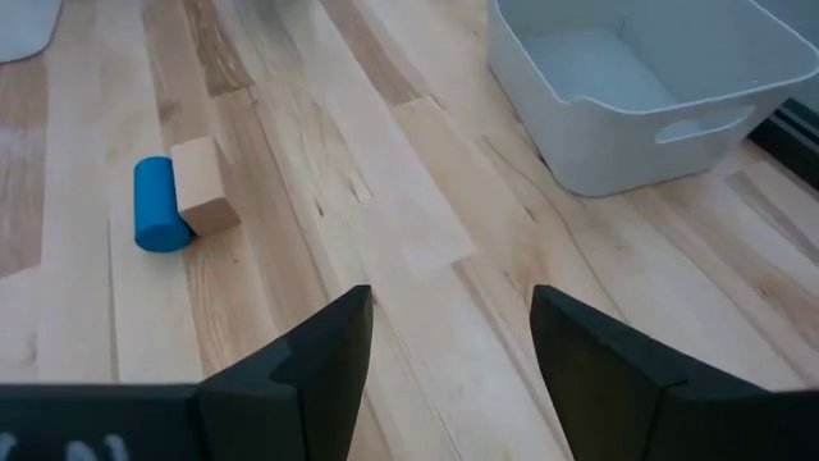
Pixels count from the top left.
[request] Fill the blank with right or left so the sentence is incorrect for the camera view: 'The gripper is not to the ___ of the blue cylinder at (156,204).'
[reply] right
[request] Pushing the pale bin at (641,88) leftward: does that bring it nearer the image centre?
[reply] yes
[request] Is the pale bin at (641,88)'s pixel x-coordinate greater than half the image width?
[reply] yes
